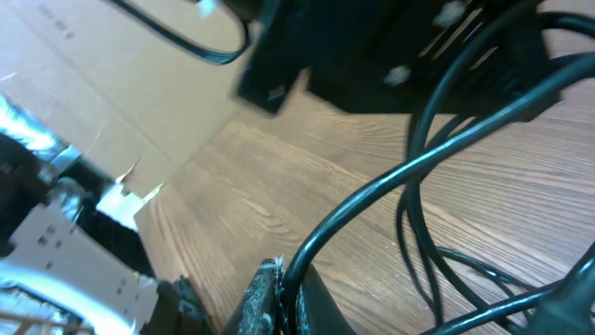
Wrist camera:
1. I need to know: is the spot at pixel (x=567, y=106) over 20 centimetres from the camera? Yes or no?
yes
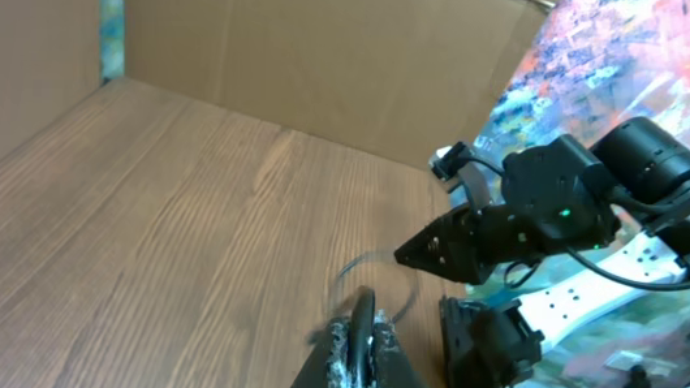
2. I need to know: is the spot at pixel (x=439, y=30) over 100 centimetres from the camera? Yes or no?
no
